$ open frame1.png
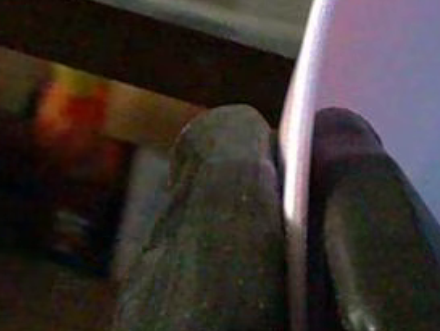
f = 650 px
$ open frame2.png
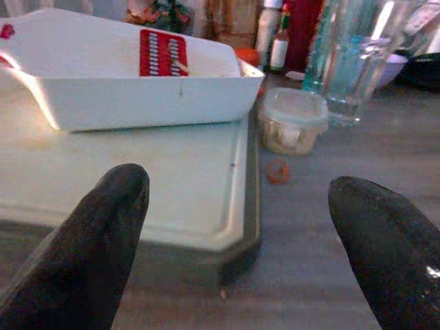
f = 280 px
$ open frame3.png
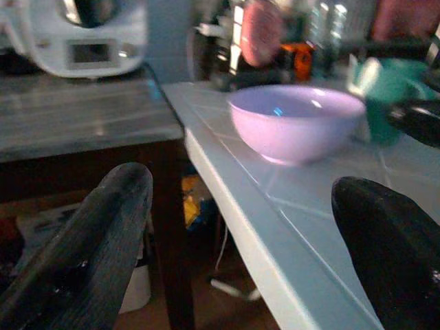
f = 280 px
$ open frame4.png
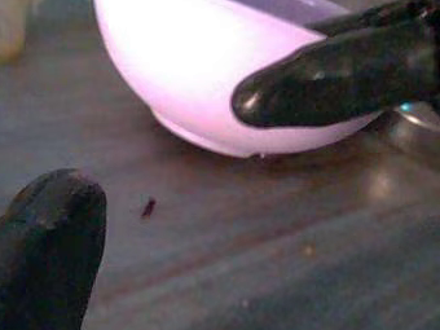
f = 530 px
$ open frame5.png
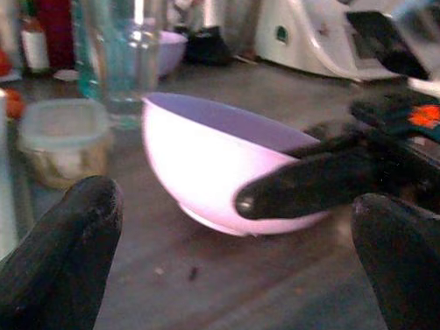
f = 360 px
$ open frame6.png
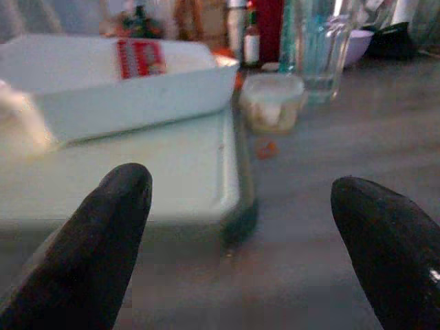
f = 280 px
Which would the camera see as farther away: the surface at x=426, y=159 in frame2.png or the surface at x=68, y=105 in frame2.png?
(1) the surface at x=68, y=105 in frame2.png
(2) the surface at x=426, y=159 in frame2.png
(2) the surface at x=426, y=159 in frame2.png
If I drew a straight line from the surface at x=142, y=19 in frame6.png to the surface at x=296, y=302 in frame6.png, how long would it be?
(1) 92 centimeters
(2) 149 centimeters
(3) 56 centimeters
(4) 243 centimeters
(3) 56 centimeters
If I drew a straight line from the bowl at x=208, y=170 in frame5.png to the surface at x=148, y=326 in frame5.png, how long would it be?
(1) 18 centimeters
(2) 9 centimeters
(2) 9 centimeters
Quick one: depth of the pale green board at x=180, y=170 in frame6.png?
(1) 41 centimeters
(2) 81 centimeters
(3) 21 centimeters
(3) 21 centimeters
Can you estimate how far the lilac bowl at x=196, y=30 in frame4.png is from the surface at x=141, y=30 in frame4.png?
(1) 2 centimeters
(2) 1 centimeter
(1) 2 centimeters
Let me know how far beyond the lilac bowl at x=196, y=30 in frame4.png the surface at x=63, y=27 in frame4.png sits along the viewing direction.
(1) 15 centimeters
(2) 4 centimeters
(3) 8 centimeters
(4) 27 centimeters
(1) 15 centimeters
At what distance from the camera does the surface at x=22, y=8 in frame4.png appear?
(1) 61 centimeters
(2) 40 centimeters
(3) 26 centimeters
(3) 26 centimeters
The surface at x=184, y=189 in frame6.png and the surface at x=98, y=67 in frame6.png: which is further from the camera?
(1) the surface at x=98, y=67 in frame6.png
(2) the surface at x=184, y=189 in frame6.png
(1) the surface at x=98, y=67 in frame6.png
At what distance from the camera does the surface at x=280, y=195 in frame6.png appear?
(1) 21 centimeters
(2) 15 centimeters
(1) 21 centimeters
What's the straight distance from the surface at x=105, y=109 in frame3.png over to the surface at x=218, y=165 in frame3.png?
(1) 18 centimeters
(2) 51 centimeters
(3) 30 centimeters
(3) 30 centimeters
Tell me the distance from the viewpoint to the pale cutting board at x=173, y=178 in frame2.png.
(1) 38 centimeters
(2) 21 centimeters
(2) 21 centimeters
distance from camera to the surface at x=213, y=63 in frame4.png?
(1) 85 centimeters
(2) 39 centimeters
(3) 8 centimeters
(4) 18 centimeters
(4) 18 centimeters
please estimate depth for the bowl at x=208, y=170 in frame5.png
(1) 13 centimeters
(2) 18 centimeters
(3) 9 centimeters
(2) 18 centimeters
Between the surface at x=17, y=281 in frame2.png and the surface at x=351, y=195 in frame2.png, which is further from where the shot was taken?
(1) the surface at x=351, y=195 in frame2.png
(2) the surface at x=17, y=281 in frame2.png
(1) the surface at x=351, y=195 in frame2.png
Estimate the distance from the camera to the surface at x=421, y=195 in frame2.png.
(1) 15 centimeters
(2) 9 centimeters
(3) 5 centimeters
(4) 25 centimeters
(4) 25 centimeters
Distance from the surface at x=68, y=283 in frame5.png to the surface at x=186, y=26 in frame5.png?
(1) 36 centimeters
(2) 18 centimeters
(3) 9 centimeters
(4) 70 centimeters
(4) 70 centimeters
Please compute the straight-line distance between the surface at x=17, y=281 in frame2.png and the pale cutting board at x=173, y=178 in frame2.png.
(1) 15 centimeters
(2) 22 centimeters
(1) 15 centimeters
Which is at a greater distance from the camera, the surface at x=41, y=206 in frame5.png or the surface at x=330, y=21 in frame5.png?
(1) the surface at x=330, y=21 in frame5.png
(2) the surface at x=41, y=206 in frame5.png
(1) the surface at x=330, y=21 in frame5.png
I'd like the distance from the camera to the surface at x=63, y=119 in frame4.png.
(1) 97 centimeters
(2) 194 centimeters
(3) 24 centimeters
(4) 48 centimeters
(3) 24 centimeters
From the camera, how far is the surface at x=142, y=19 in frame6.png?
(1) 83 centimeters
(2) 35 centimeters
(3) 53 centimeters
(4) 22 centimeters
(3) 53 centimeters
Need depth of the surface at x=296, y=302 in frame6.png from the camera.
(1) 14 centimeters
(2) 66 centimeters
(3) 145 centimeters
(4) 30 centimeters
(1) 14 centimeters
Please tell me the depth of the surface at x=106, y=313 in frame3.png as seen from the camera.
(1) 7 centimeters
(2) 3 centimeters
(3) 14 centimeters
(1) 7 centimeters
